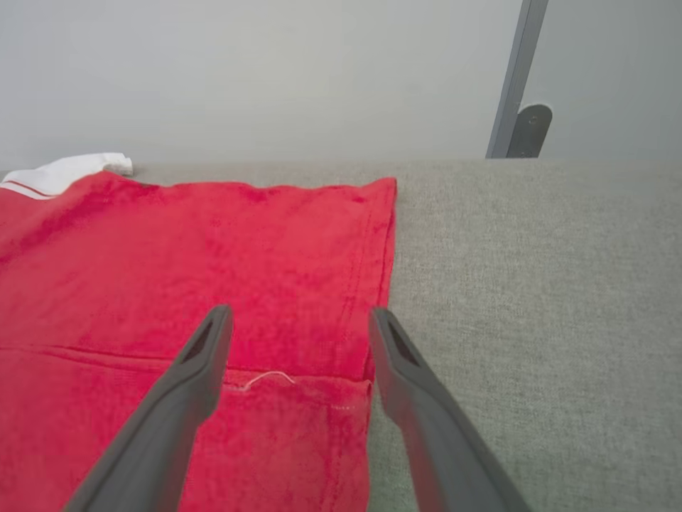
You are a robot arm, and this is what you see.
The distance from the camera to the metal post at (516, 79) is 44.4 centimetres.
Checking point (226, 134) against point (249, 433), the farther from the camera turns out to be point (226, 134).
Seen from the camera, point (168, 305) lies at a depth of 20.9 centimetres.
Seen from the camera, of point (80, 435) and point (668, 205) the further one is point (668, 205).
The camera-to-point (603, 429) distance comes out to 15.6 centimetres.
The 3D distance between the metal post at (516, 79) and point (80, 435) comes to 53.8 centimetres.
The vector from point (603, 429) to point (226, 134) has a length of 56.5 centimetres.
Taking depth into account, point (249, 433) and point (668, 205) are 28.4 centimetres apart.
